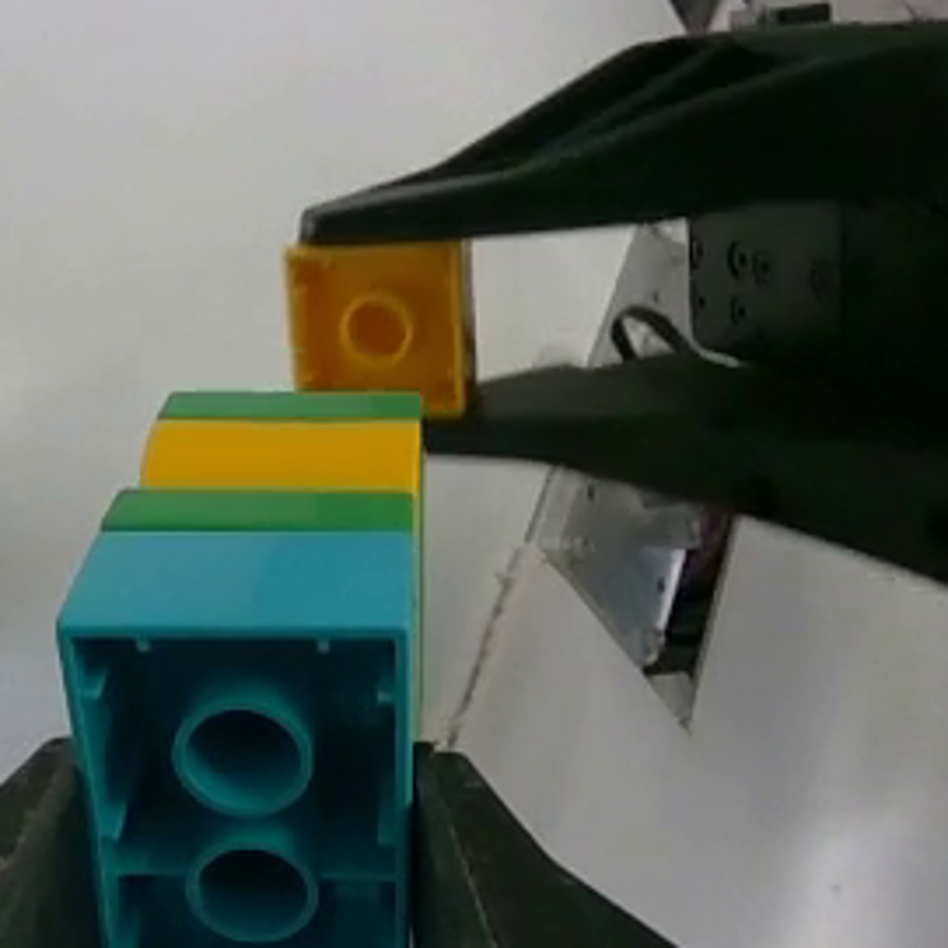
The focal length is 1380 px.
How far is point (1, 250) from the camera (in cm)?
37.1
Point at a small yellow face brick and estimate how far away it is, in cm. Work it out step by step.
Position in the image: (383, 309)
Edges: (292, 332), (471, 328)
Apparent size = √((471 - 292)² + (332 - 328)²) = 179 px
True size ≈ 3.1 cm
Depth = focal length · true size / apparent size = 1380 · 3.1 / 179 = 23.9 cm
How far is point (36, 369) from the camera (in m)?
0.374
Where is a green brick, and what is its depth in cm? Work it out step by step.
Position in the image: (141, 508)
Edges: (110, 510), (414, 510)
Apparent size = 414 - 110 = 304 px
True size ≈ 3.2 cm
Depth = focal length · true size / apparent size = 1380 · 3.2 / 304 = 14.5 cm
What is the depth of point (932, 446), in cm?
20.1
